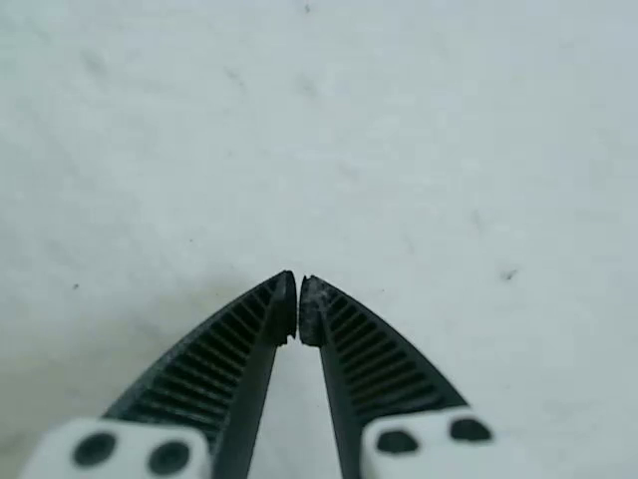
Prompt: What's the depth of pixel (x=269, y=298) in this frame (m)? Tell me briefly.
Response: Around 0.119 m.

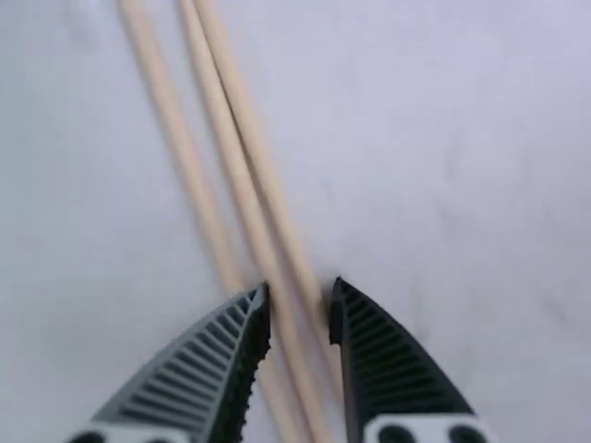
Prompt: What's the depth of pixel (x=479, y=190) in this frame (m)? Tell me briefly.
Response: Around 0.136 m.

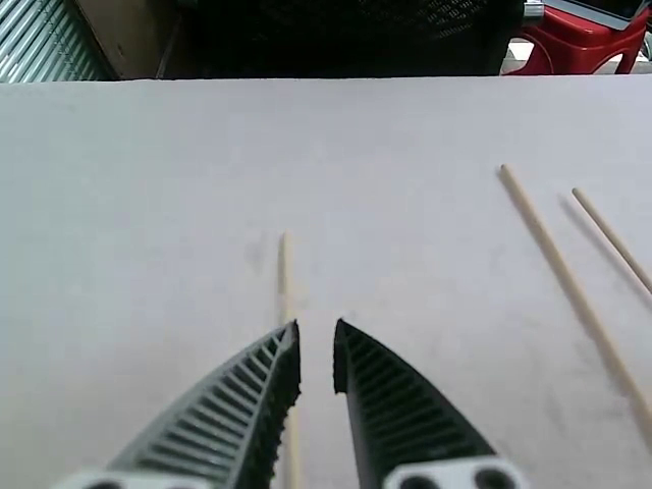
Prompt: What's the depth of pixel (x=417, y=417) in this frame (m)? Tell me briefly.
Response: Around 0.096 m.

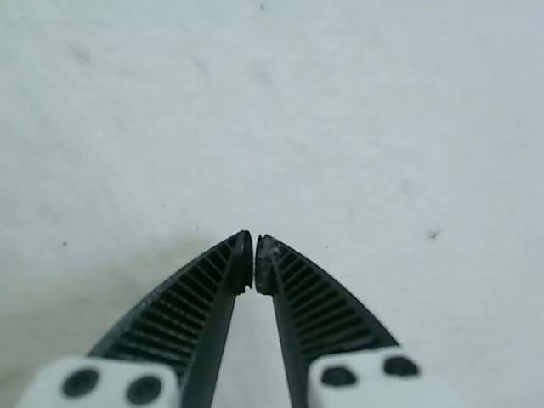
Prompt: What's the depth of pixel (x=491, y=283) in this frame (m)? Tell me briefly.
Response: Around 0.178 m.

